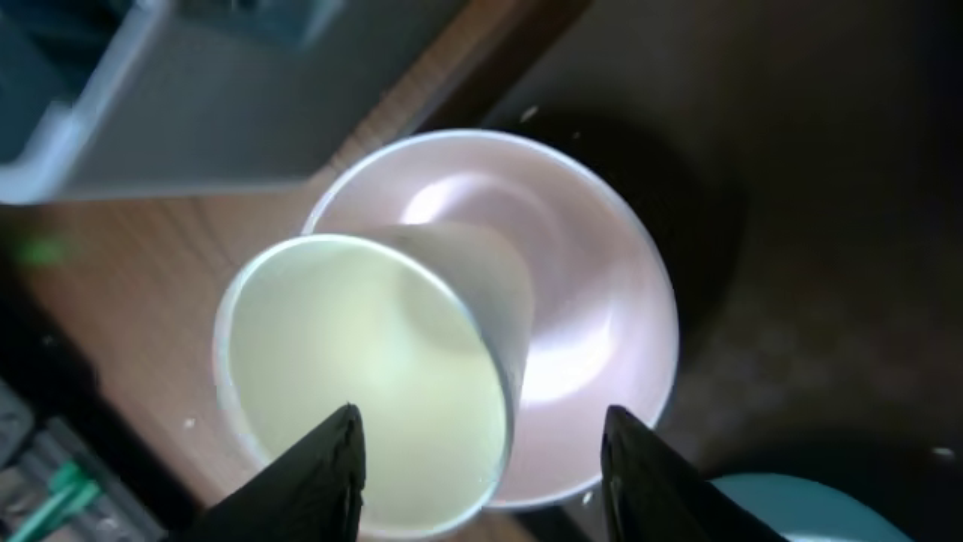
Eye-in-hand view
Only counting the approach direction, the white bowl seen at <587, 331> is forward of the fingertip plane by 7.1 cm.
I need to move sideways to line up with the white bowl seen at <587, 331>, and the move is 3.7 cm to the right.
